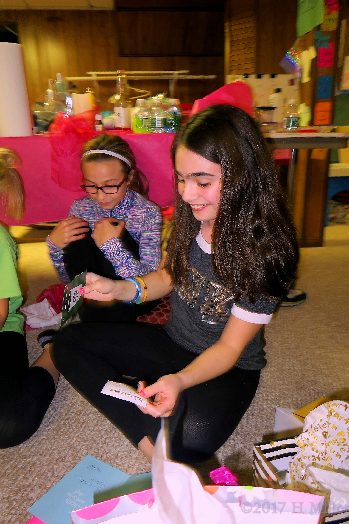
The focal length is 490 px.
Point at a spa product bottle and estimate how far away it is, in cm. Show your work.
Pixel: (122, 103)
Edges: (121, 71), (122, 129)
Apparent size = √((122 - 121)² + (129 - 71)²) = 58 px
Real size ≈ 24.2 cm
Depth = focal length · real size / apparent size = 490 · 24.2 / 58 = 204.4 cm
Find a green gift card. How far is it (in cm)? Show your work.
Pixel: (72, 297)
Edges: (60, 327), (85, 269)
Apparent size = √((85 - 60)² + (327 - 269)²) = 63 px
Real size ≈ 16.8 cm
Depth = focal length · real size / apparent size = 490 · 16.8 / 63 = 130.7 cm
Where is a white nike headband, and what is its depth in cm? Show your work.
Pixel: (106, 153)
Edges: (86, 151), (129, 161)
Apparent size = √((129 - 86)² + (161 - 151)²) = 44 px
Real size ≈ 14.5 cm
Depth = focal length · real size / apparent size = 490 · 14.5 / 44 = 161.5 cm
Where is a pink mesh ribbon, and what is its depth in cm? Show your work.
Pixel: (69, 147)
Edges: (62, 186), (75, 115)
Apparent size = √((75 - 62)² + (186 - 115)²) = 72 px
Real size ≈ 24.8 cm
Depth = focal length · real size / apparent size = 490 · 24.8 / 72 = 168.8 cm
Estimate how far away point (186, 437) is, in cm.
113.9
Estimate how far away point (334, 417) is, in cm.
99.9
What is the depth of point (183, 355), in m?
1.329
